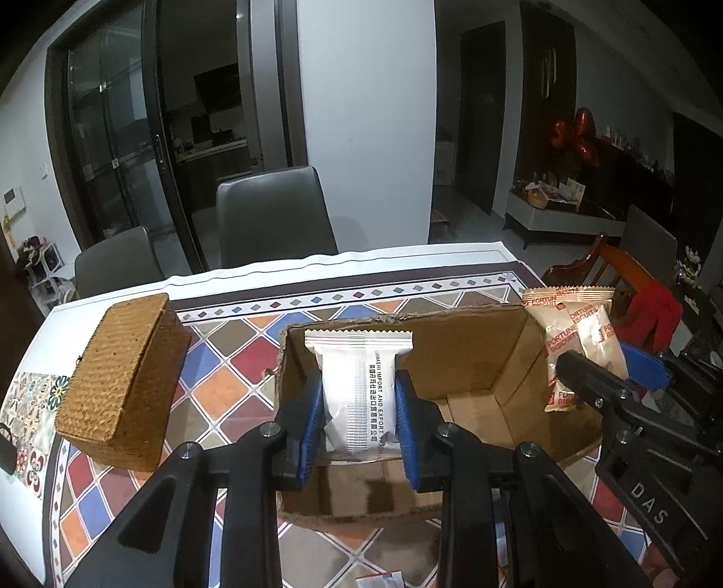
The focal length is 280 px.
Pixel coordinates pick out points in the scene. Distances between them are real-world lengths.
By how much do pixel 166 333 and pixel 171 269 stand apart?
1459mm

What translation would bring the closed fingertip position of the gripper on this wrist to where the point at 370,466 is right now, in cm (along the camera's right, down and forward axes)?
(1.3, 13.1, 12.7)

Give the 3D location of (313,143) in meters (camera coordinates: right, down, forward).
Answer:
(-0.197, -0.720, 1.056)

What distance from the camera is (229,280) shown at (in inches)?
21.23

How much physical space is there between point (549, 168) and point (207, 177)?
3681 millimetres

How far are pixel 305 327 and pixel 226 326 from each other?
288 mm

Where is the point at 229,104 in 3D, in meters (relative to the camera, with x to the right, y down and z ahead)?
(-1.552, -2.449, 2.427)

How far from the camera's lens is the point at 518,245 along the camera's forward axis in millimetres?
2061

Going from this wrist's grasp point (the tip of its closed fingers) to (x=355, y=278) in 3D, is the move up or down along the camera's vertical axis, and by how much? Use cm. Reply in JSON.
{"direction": "up", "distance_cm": 8.9}

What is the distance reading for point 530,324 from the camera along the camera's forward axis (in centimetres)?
23.3

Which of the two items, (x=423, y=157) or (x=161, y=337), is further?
(x=423, y=157)

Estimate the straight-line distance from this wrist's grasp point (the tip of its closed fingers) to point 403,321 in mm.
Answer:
101

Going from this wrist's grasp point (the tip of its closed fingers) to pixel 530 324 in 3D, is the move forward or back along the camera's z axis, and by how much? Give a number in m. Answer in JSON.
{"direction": "forward", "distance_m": 0.102}

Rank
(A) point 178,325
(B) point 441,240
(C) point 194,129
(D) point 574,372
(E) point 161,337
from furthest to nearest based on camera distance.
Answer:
(C) point 194,129
(B) point 441,240
(A) point 178,325
(E) point 161,337
(D) point 574,372

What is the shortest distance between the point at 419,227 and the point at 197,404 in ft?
4.439

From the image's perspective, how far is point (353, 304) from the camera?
465 mm

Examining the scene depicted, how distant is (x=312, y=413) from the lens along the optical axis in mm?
86

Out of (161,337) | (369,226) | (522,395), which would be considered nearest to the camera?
(522,395)

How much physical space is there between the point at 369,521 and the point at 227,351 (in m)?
0.354

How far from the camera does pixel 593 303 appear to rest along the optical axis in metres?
0.113

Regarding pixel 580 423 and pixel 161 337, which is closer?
pixel 580 423

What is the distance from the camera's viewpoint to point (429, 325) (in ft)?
0.742

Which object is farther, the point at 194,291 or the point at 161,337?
the point at 194,291

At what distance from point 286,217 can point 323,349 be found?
2.848 ft

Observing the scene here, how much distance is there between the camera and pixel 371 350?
0.117 m

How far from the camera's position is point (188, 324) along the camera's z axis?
0.443 metres

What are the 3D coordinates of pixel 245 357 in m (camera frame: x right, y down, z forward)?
(-0.168, 0.074, 0.385)
